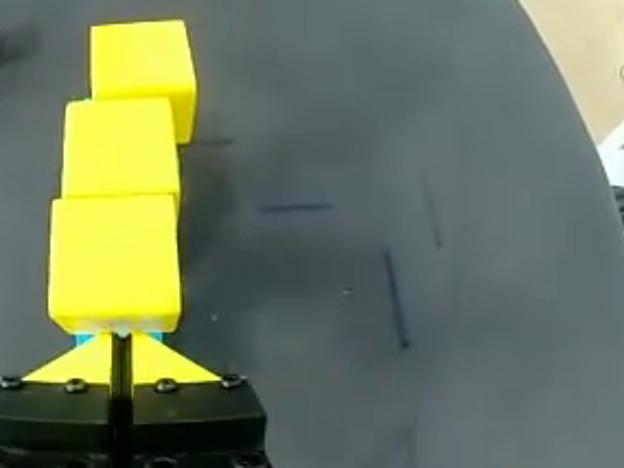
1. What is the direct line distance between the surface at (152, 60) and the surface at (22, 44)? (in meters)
That's roughly 0.154 meters.
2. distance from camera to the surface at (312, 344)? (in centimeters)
Its depth is about 19.5 centimeters.
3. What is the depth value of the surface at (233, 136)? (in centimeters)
The surface at (233, 136) sits about 22.1 centimeters away.
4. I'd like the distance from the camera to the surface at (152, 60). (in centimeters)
Roughly 12.1 centimeters from the viewpoint.
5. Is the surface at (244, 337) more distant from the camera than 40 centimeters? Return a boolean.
False
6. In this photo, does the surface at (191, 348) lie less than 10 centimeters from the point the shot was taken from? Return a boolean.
False
